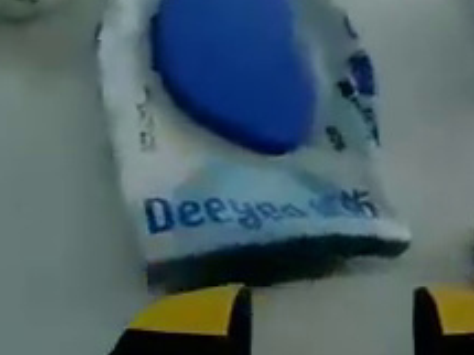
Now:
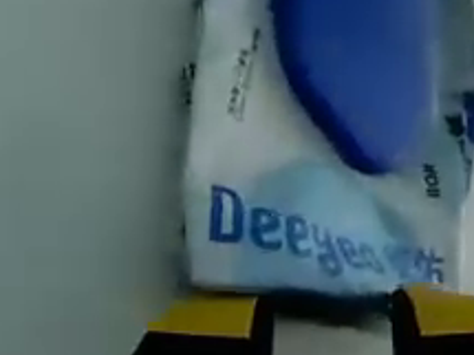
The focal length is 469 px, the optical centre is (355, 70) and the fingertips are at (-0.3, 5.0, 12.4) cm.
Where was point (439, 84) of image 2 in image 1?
[322, 63]
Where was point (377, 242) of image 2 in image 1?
[300, 200]
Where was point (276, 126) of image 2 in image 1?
[183, 146]
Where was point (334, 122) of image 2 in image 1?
[235, 129]
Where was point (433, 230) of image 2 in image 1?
[351, 174]
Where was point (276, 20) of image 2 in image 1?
[161, 75]
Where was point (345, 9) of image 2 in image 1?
[214, 45]
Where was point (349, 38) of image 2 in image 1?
[225, 64]
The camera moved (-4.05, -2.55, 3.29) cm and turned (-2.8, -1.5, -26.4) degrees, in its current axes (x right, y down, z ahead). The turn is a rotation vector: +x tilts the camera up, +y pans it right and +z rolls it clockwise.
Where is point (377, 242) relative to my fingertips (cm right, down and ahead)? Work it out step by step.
In image 1: (300, 200)
Lens distortion: small
Without the rotation = (300, 200) rotated by (2.8, 1.5, 26.4) degrees = (266, 141)
Disparity in x = 266 - 377 = -111 px
Pixels from centre = 266 - 355 = -89 px
Depth = (focal length * move right - pixels from centre * move ahead) / disparity = (469 * (-4.05) - (-89) * 3.29) / (-111) = (-1899.45 - (-292.81)) / (-111) = -1606.64 / (-111) = 14.5 cm
Right of the camera ≈ 0.7 cm
Down from the camera ≈ 5.6 cm
From the fingertips = (right, down, depth) - fingertips = (0.7, 5.6, 14.5) - (-0.3, 5.0, 12.4) = (1.0, 0.6, 2.1) cm
Between the fingers? no
